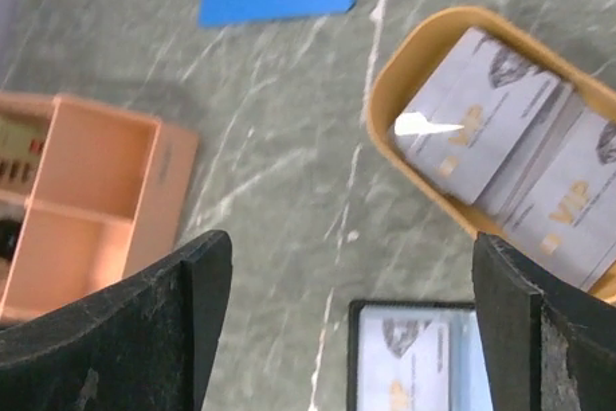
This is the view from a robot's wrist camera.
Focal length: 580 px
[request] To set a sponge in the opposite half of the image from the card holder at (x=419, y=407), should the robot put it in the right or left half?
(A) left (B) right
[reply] (A) left
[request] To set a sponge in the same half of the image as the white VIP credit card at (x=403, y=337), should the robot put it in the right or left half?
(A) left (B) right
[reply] (B) right
